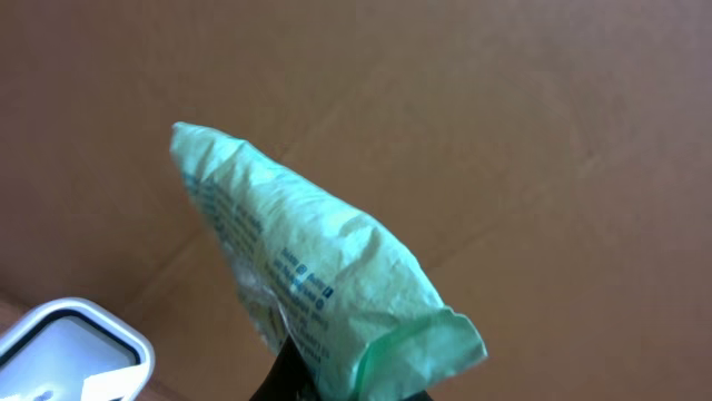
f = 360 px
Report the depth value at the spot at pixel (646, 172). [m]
0.25 m
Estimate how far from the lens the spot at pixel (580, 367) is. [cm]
34 cm
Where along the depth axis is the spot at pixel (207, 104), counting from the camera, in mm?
246 mm
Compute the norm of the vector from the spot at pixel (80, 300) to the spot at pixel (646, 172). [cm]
41 cm
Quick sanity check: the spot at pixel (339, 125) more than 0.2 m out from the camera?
Yes
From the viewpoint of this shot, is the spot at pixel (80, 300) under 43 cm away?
Yes
